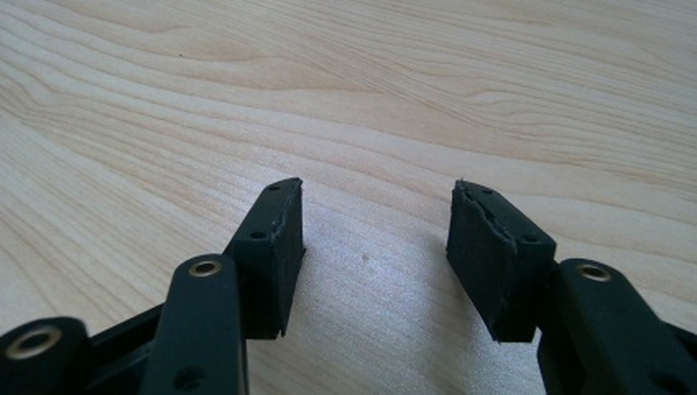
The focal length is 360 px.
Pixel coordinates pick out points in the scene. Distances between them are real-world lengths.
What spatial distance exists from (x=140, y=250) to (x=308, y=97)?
8.5cm

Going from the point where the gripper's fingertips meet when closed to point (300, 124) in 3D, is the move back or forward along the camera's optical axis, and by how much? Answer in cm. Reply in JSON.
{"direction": "forward", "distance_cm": 2.7}

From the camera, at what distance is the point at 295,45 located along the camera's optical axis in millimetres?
169

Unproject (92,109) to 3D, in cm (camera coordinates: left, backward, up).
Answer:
(10.2, -14.2, 3.6)

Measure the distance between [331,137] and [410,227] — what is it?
47mm

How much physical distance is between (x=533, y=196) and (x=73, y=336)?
12.8 centimetres

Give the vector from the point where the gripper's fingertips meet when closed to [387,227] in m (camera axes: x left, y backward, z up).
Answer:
(-0.004, -0.002, -0.001)

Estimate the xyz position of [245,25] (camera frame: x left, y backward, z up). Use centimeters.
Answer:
(5.0, -17.7, 8.6)

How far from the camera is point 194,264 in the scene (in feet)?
0.227

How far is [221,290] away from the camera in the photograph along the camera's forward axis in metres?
0.062

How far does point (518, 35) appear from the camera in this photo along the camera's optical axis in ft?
0.577

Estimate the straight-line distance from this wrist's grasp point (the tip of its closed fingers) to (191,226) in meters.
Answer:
0.058

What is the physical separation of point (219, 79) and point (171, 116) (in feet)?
0.088

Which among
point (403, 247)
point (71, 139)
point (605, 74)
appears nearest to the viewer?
point (403, 247)

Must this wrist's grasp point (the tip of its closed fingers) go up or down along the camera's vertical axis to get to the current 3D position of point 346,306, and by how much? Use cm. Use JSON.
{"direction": "down", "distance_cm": 2.2}

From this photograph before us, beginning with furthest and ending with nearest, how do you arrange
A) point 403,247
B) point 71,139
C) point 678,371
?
point 71,139 > point 403,247 > point 678,371

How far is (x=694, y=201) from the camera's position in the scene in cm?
12.1

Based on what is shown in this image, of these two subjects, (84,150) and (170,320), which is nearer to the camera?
(170,320)

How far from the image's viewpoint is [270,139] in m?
0.135

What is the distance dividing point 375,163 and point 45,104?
0.135m

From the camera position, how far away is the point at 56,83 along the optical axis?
150 mm

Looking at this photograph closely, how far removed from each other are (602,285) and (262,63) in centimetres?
14.9

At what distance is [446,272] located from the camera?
106mm

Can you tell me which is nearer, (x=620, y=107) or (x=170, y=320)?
(x=170, y=320)

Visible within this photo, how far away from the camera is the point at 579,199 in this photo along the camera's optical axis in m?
0.122

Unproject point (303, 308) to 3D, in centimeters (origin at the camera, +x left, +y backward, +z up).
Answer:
(1.2, -9.9, -3.1)

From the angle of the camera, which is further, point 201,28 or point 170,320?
point 201,28
